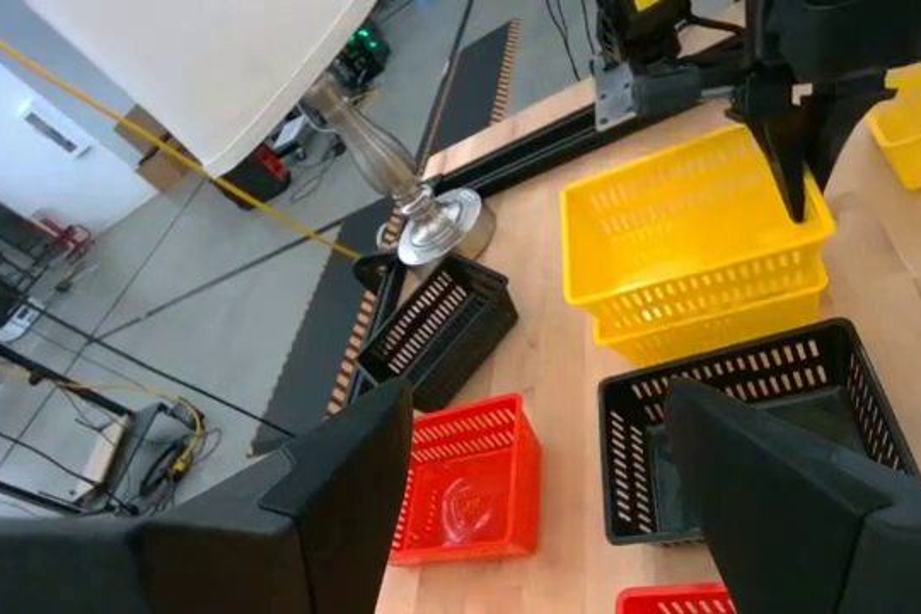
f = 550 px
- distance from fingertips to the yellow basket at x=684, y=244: 0.373 meters
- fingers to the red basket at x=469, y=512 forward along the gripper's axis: 0.261 meters
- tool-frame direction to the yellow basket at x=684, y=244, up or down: down
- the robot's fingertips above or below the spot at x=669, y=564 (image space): above
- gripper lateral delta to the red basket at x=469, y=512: left 0.025 meters
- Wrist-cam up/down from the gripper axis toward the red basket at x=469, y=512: down
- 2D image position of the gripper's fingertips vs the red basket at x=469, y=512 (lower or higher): higher
